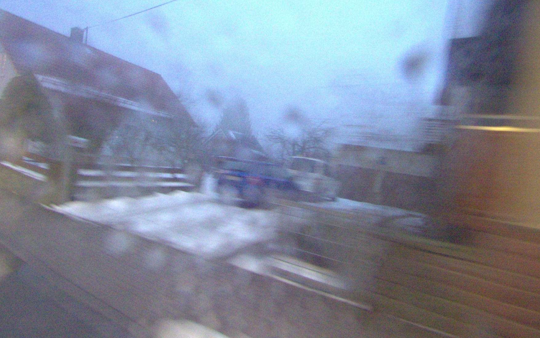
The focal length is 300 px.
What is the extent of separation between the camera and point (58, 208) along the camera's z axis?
6.24 metres

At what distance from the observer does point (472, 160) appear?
3240 mm

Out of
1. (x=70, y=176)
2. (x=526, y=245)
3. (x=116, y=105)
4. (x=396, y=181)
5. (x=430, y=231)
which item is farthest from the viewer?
(x=116, y=105)

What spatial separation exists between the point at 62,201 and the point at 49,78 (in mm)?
15033

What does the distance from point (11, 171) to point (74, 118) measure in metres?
4.75

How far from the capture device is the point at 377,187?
4.01m

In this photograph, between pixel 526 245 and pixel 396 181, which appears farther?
pixel 396 181

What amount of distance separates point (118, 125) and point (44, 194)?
6.74 meters

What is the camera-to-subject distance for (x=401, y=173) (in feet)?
11.7

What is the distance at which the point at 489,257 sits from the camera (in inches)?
117

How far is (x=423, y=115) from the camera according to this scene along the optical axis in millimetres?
3720

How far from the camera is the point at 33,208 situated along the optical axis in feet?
20.2

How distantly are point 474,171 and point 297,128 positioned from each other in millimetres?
29452

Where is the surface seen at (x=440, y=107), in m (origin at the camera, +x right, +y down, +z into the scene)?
(1.95, -0.68, 3.54)

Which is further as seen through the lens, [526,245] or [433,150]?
[433,150]

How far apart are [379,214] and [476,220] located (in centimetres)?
120

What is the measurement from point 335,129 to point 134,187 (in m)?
5.98

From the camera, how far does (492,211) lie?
3096mm

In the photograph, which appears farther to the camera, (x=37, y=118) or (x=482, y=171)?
(x=37, y=118)

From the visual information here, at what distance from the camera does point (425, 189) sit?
3.52 meters

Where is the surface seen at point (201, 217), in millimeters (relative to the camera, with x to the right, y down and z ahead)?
(-1645, 1105, 7166)

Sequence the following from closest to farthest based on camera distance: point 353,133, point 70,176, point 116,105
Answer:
1. point 353,133
2. point 70,176
3. point 116,105

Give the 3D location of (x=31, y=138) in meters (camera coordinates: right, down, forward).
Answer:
(-7.19, -0.88, 8.99)
